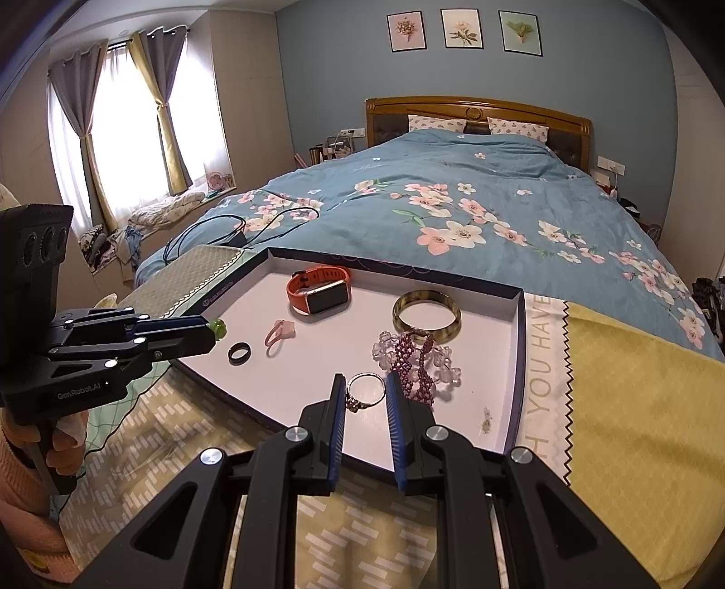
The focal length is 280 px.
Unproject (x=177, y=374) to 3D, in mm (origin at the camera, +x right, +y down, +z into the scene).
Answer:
(-181, 59, 222)

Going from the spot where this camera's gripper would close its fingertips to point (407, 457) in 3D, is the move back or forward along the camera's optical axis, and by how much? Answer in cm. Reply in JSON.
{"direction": "back", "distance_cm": 5.6}

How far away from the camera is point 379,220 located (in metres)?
0.545

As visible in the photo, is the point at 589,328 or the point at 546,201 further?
the point at 546,201

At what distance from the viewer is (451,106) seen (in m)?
1.579

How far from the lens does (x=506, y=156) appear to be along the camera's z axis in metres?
1.280

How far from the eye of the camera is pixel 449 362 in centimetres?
20.0

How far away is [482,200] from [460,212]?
0.203m

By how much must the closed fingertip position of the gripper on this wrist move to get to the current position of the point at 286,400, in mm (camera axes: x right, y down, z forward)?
(-59, 28, 67)

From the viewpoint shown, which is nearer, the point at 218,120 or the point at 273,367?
the point at 273,367

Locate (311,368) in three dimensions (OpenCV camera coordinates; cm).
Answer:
(-4.2, 4.4, 21.8)

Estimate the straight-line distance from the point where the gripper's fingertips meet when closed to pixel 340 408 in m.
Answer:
0.032

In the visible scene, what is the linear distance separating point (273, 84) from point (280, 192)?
6.787 ft

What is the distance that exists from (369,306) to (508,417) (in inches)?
6.42

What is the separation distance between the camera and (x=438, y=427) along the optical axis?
0.268 feet

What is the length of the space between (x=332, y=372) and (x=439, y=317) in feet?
0.357

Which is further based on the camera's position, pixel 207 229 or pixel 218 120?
pixel 218 120

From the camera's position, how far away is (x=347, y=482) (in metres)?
0.146

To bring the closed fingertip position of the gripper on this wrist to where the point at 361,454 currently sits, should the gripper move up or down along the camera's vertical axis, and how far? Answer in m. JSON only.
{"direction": "down", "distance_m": 0.052}

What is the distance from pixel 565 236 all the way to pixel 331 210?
0.625 metres

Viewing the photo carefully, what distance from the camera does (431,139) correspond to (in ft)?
5.076

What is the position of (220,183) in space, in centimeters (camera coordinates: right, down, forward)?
(-130.8, -119.3, 210.1)

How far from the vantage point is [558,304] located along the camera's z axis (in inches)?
9.13

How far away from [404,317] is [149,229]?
220.9 centimetres

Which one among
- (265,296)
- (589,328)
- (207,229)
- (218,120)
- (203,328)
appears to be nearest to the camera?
(203,328)

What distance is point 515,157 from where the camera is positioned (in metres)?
1.254

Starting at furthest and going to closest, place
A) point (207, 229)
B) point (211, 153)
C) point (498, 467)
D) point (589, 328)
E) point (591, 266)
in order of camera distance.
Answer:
point (211, 153), point (207, 229), point (591, 266), point (589, 328), point (498, 467)
